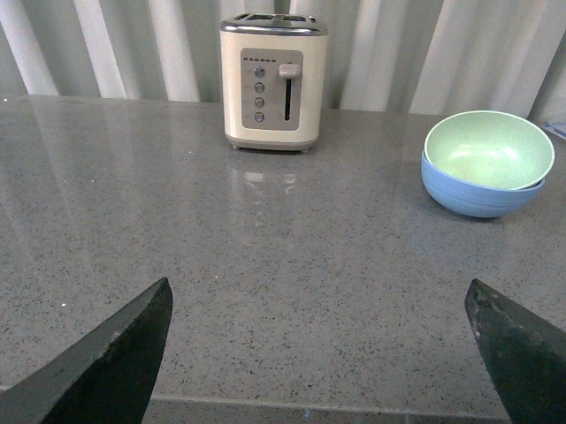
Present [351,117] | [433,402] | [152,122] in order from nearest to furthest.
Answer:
[433,402] → [152,122] → [351,117]

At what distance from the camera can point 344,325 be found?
27.2 centimetres

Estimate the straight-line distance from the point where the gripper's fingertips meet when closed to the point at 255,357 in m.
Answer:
0.165

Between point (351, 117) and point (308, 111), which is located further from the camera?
point (351, 117)

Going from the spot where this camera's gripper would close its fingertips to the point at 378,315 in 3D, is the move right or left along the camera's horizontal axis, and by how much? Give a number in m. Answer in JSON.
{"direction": "right", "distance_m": 0.067}

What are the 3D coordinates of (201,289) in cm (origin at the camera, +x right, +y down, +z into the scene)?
(-6.9, 6.2, 30.1)

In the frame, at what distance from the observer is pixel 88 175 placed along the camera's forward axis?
481 millimetres

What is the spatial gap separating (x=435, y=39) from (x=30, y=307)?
30.76 inches

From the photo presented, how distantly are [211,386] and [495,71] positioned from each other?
83.3cm

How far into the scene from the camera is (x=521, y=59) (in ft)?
2.322

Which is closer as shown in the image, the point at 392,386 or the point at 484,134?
the point at 392,386

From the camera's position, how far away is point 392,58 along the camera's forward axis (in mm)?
723

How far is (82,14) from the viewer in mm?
703

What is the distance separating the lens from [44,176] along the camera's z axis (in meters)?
0.474

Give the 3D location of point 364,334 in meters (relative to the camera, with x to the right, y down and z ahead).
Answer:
(0.062, 0.088, 0.265)

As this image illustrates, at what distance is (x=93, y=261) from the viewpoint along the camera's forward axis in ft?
1.070

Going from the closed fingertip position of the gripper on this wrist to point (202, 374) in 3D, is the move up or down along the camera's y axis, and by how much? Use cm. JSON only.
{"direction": "down", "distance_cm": 8.3}

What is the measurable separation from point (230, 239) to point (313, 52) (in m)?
0.277

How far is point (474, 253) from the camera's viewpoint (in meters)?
0.357

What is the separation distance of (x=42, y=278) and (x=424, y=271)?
0.343m

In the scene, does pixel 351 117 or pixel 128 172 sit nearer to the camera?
pixel 128 172

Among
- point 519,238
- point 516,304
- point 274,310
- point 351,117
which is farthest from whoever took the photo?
point 351,117

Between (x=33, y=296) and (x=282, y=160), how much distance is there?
0.362 m

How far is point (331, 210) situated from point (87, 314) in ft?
0.887

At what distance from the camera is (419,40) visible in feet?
2.365

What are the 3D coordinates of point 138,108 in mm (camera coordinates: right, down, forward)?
(-313, -237, 762)

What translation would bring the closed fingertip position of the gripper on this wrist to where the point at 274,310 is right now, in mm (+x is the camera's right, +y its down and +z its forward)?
(-15, 53, 181)
